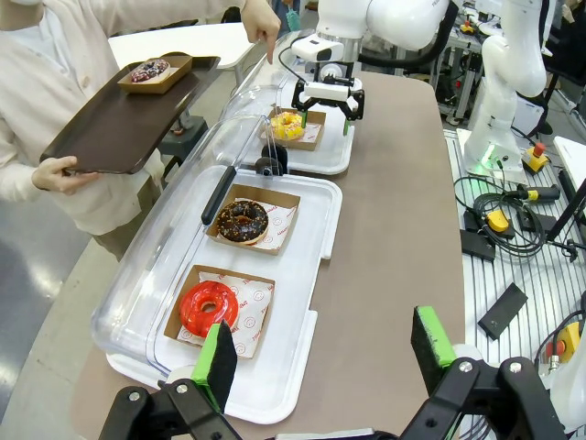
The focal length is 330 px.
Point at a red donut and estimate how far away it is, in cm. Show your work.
Position in the image: (214, 293)
Edges: (180, 317), (236, 298)
Span in pixels = sqrt((236 - 180)^2 + (317 - 298)^2) = 59 px
Physical span ≈ 8.7 cm
Depth = focal length * physical span / span in pixels = 330 * 8.7 / 59 = 48.7 cm
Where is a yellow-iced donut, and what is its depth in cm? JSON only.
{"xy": [287, 128], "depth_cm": 74.4}
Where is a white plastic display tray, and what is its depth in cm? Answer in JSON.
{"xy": [267, 379], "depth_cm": 42.0}
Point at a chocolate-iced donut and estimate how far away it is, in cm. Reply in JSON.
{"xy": [243, 220], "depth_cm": 57.0}
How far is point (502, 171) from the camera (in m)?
0.897
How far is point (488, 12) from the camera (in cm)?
212.5
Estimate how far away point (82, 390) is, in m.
0.407
